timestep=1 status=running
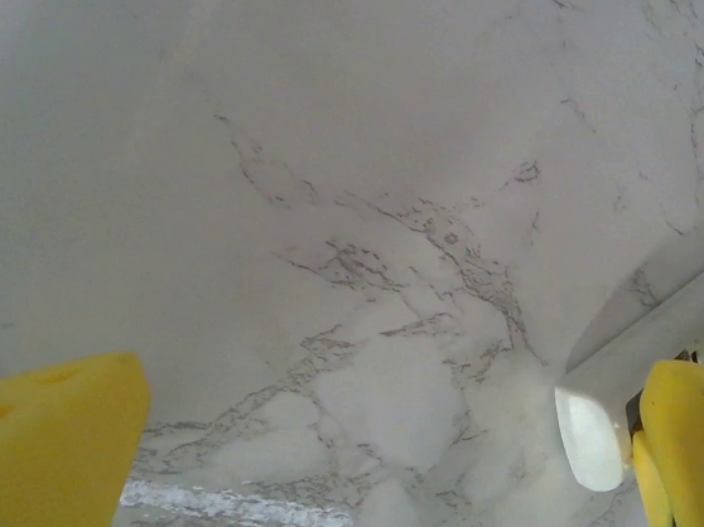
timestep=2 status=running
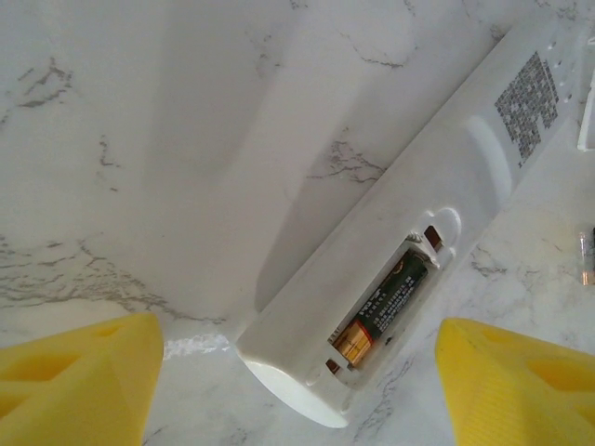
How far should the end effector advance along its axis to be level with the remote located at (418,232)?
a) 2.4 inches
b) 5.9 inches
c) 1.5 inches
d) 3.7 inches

c)

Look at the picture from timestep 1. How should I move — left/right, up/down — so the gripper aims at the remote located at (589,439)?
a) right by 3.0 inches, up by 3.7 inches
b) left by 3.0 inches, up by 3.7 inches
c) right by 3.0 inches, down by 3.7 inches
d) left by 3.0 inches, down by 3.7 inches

c)

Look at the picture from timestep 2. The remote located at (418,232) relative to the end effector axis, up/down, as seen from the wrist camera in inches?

up by 0.3 inches

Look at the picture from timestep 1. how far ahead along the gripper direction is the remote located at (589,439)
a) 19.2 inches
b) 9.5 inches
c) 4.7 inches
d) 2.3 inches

d)

